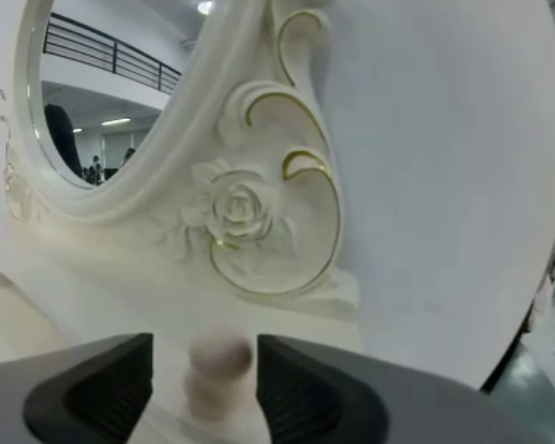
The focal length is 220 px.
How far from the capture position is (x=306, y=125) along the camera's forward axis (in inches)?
6.60

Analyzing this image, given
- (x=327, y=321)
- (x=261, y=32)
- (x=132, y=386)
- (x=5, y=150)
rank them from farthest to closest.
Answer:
(x=5, y=150) → (x=327, y=321) → (x=261, y=32) → (x=132, y=386)

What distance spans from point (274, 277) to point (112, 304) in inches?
6.36

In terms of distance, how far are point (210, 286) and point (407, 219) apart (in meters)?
0.192

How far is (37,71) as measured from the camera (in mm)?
219

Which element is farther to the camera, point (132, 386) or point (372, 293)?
point (372, 293)

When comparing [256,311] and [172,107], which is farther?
[256,311]

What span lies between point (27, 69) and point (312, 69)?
53.8 centimetres

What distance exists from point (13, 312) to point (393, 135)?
532mm

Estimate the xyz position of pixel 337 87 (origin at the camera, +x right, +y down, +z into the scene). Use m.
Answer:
(0.051, -0.103, 0.164)

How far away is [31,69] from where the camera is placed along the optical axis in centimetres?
20.9

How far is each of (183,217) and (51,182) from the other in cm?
26.7

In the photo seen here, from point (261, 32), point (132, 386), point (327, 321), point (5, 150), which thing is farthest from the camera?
point (5, 150)

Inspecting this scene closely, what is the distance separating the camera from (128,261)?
230 millimetres

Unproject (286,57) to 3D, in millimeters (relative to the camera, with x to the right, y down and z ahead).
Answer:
(14, -128, 158)

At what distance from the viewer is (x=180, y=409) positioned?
0.318 feet

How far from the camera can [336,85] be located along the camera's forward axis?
0.537 ft

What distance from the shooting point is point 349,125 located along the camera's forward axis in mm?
170

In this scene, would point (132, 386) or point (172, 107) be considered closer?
point (132, 386)

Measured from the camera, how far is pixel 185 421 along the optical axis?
3.61 inches

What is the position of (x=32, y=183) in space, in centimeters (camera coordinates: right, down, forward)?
(-40.6, -7.2, 22.5)

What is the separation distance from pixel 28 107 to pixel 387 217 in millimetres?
594

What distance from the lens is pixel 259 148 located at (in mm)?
176
